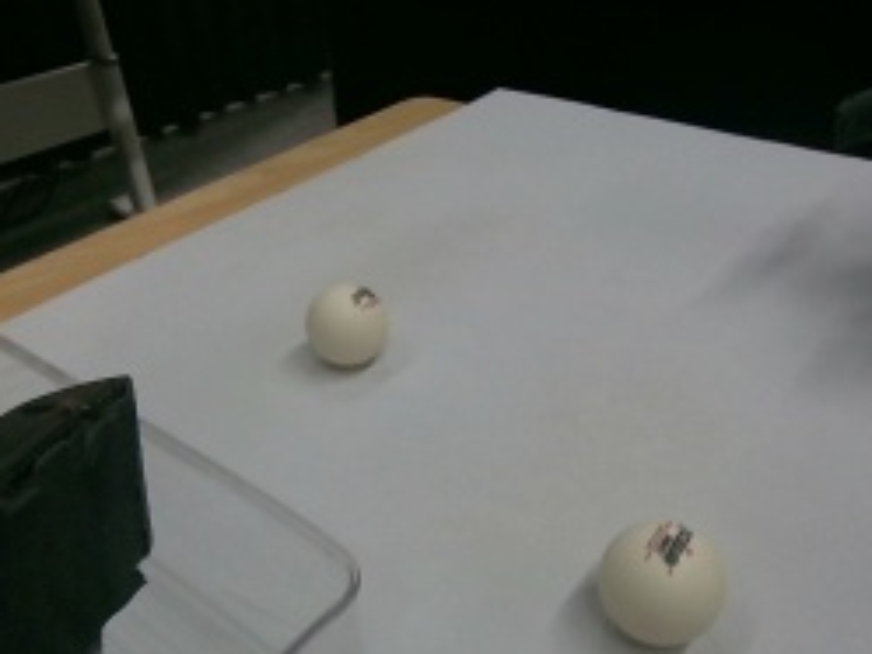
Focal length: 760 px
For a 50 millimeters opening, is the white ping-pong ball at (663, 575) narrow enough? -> Yes.
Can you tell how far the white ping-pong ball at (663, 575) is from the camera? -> The depth is 22.9 centimeters.
